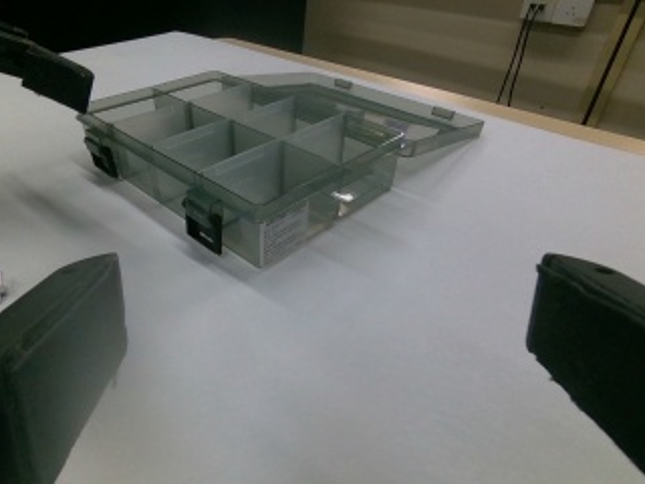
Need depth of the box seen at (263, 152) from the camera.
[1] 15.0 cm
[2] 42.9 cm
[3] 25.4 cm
[3]
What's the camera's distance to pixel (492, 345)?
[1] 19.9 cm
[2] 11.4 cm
[1]
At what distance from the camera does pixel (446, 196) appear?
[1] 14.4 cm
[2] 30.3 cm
[2]
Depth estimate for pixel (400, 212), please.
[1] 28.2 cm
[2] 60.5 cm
[1]
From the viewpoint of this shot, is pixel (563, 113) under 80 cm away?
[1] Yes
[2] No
[2]
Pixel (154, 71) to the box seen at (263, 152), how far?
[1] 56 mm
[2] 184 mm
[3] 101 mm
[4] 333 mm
[4]
